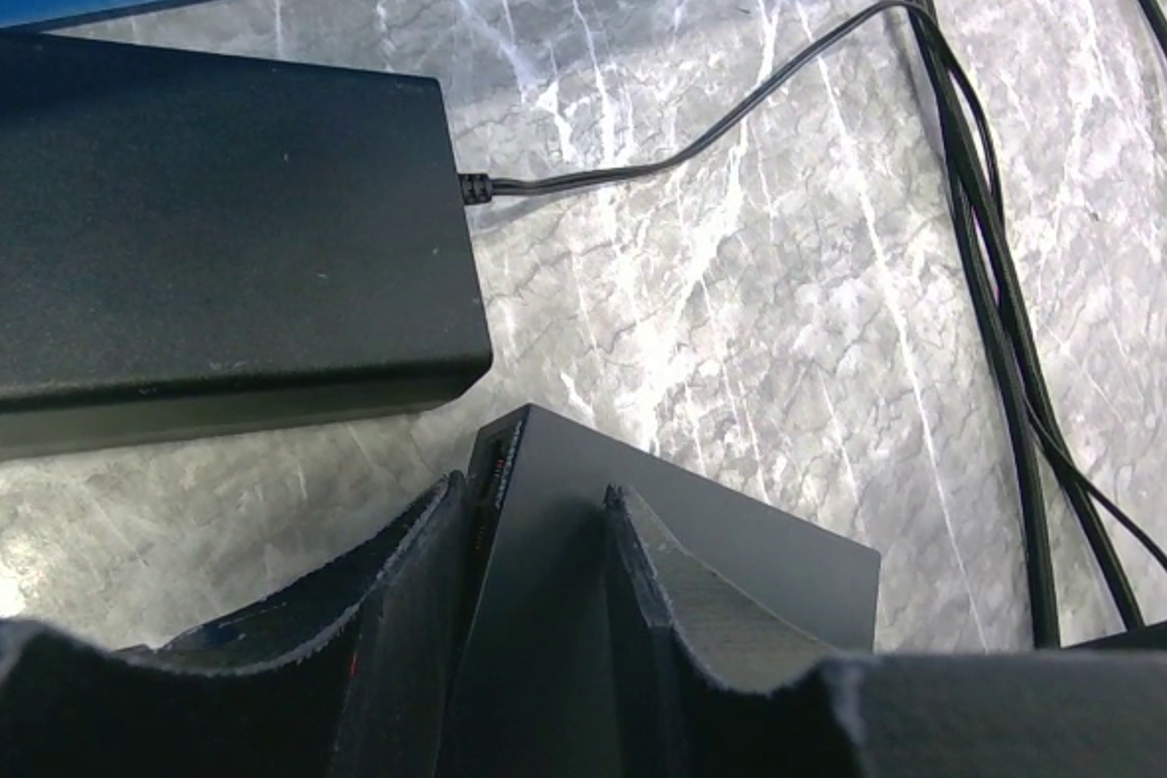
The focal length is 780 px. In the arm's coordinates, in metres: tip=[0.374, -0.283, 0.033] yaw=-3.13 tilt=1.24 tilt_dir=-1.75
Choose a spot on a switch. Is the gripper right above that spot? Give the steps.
Switch: pixel (767, 561)
Where the gripper would land: (533, 499)
Offset right in the image ≈ 0.055 m
Offset up in the image ≈ -0.009 m
Image right, in the arm's axes = (cos(yaw), sin(yaw)) = (cos(-3.13), sin(-3.13)) = (-1.000, -0.012)
Image up, in the arm's axes = (-sin(yaw), cos(yaw)) = (0.012, -1.000)
Move = offset right × image right + offset up × image up = 0.055 × (-1.000, -0.012) + (-0.009) × (0.012, -1.000) = (-0.055, 0.008) m
Target = tip + move = (0.374, -0.283) + (-0.055, 0.008) = (0.319, -0.275) m
Length of the move = √((-0.055)² + 0.008²) = 0.056 m
Lined up (within 0.02 m)? 0.056 ≥ 0.02, so no
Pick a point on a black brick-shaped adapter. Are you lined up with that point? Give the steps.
Black brick-shaped adapter: pixel (172, 224)
Where the gripper would land: (533, 499)
Offset right in the image ≈ -0.069 m
Offset up in the image ≈ 0.032 m
Image right, in the arm's axes = (cos(yaw), sin(yaw)) = (cos(-3.13), sin(-3.13)) = (-1.000, -0.012)
Image up, in the arm's axes = (-sin(yaw), cos(yaw)) = (0.012, -1.000)
Move = offset right × image right + offset up × image up = -0.069 × (-1.000, -0.012) + 0.032 × (0.012, -1.000) = (0.069, -0.031) m
Target = tip + move = (0.374, -0.283) + (0.069, -0.031) = (0.443, -0.314) m
Length of the move = √(0.069² + (-0.031)²) = 0.076 m
Lined up (within 0.02 m)? 0.076 ≥ 0.02, so no
